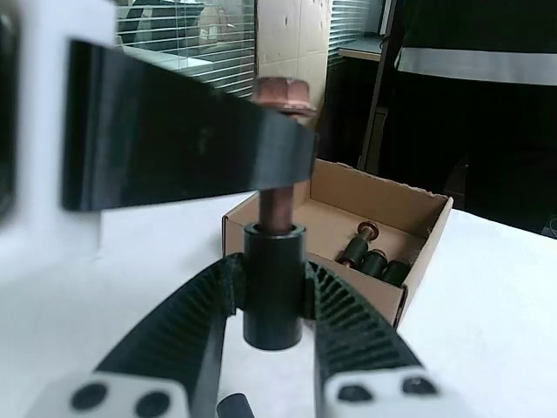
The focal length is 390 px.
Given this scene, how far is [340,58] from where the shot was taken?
5.492 feet

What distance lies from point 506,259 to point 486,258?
19mm

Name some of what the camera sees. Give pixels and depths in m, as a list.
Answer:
- black sleeve (273, 282): 0.125 m

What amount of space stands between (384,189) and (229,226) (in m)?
0.17

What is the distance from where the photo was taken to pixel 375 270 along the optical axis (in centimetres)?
32.7

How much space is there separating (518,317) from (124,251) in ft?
1.09

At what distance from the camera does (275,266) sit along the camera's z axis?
12.4cm

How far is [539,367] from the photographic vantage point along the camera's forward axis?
270mm

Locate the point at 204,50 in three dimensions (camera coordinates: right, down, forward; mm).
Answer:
(-219, -427, 1056)

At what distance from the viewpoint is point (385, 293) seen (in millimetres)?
266

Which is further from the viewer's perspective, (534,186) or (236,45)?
(236,45)

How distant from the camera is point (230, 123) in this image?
0.08m

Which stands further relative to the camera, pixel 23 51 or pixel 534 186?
pixel 534 186

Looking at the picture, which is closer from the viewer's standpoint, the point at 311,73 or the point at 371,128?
the point at 371,128

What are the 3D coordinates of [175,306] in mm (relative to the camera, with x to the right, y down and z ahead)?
(-30, 26, 106)

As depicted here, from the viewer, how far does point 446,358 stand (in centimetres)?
27.2

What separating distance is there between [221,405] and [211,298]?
13.6cm

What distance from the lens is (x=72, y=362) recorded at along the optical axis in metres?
0.25
